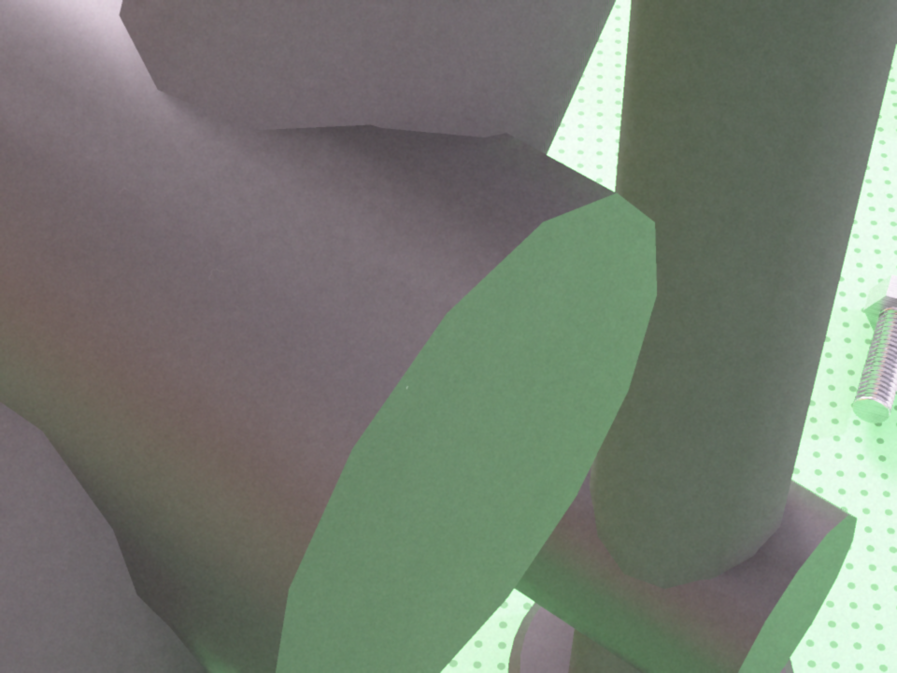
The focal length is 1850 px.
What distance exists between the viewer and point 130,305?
0.670ft

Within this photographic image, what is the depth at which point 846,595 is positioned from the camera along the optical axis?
2.342ft

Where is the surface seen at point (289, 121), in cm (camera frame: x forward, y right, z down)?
(21.2, -1.8, -2.5)

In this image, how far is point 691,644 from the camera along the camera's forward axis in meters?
0.552

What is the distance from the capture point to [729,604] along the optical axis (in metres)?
0.545

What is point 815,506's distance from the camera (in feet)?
1.850

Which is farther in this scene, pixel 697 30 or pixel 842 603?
pixel 842 603

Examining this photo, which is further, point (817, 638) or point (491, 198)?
point (817, 638)

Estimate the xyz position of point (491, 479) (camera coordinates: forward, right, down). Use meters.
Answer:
(0.231, 0.005, 0.018)

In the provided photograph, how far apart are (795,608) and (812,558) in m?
0.027

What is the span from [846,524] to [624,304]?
13.83 inches

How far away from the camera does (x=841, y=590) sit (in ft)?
2.347

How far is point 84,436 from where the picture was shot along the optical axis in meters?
0.208

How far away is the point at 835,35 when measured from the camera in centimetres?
37.8

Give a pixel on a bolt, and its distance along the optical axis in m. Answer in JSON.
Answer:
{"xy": [879, 355], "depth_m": 0.768}

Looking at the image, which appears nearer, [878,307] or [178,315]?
[178,315]

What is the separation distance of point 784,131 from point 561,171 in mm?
191

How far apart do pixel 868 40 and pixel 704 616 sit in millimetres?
220
